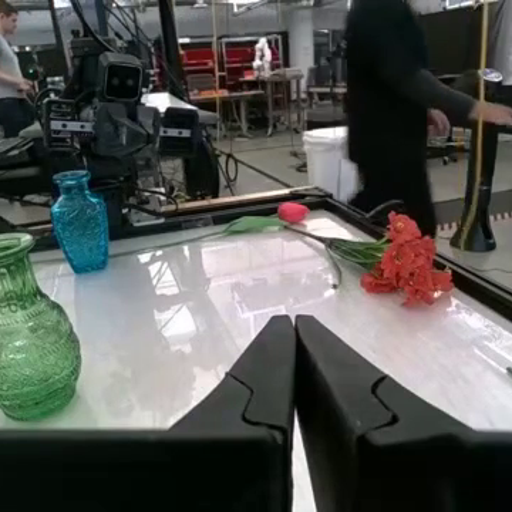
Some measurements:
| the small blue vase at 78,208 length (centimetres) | 12.9 |
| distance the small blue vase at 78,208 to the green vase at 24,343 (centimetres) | 28.8 |
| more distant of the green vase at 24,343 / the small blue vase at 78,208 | small blue vase |
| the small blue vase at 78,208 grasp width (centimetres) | 6.4 |
